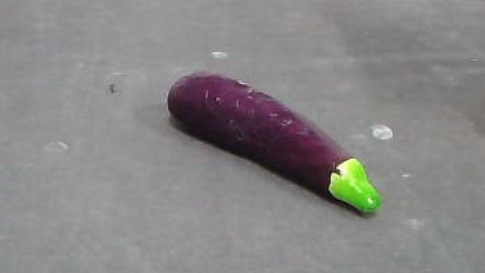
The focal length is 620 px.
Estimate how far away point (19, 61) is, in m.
0.540
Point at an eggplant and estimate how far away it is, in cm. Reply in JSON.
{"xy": [266, 135], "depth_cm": 39.0}
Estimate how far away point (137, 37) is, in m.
0.596
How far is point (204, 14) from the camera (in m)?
0.662
